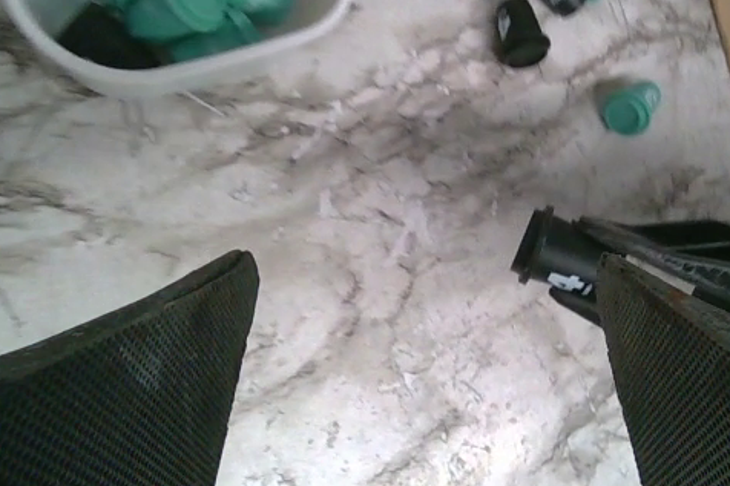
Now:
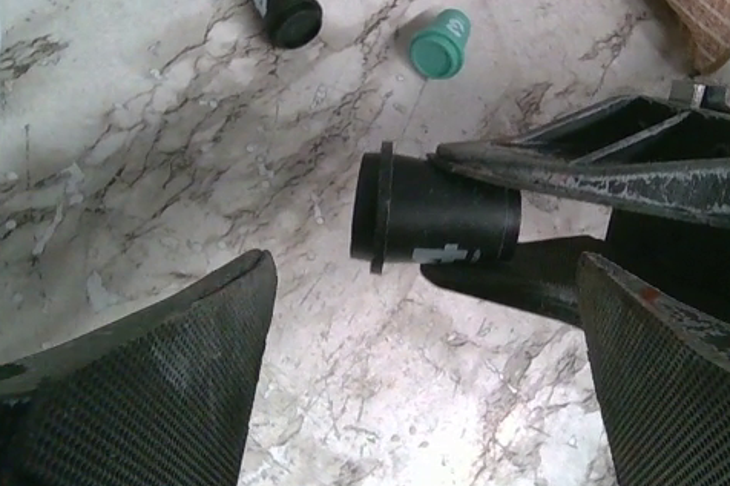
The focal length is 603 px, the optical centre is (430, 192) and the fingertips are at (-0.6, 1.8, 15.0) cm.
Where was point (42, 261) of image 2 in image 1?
[297, 165]
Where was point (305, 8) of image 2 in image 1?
[538, 42]
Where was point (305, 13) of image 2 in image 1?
[536, 45]
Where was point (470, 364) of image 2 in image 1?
[567, 373]
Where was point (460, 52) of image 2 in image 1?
[648, 119]
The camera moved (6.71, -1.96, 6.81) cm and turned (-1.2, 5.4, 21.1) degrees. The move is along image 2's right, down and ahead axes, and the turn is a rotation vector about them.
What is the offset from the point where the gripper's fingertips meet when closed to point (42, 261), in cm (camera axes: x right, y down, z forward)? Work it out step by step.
In image 1: (297, 165)
Lens distortion: small
Without the rotation = (297, 165) rotated by (1.2, -5.4, -21.1) degrees = (234, 213)
Disparity in x = 234 - 42 = 192 px
Pixels from centre = 234 - 430 = -196 px
Depth = (focal length * move right - pixels from centre * move ahead) / disparity = (603 * 6.71 - (-196) * 6.81) / 192 = (4046.13 - (-1334.76)) / 192 = 5380.89 / 192 = 28.0 cm
Right of the camera: about -18.3 cm
Down from the camera: about 3.2 cm
From the fingertips = (right, down, depth) - fingertips = (-18.3, 3.2, 28.0) - (-0.6, 1.8, 15.0) = (-17.7, 1.4, 13.0) cm
Between the fingers? no
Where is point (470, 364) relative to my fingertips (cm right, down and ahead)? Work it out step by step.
In image 1: (567, 373)
Lens distortion: small
Without the rotation = (567, 373) rotated by (1.2, -5.4, -21.1) degrees = (561, 306)
Disparity in x = 561 - 470 = 91 px
Pixels from centre = 561 - 430 = 131 px
Depth = (focal length * move right - pixels from centre * move ahead) / disparity = (603 * 6.71 - 131 * 6.81) / 91 = (4046.13 - 892.11) / 91 = 3154.02 / 91 = 34.7 cm
Right of the camera = (x - centre x) * depth / focal length = (470 - 430) * 34.7 / 603 = 2.3 cm
Down from the camera = (y - centre y) * depth / focal length = (364 - 192) * 34.7 / 603 = 9.9 cm
From the fingertips = (right, down, depth) - fingertips = (2.3, 9.9, 34.7) - (-0.6, 1.8, 15.0) = (2.9, 8.1, 19.7) cm
Between the fingers? no
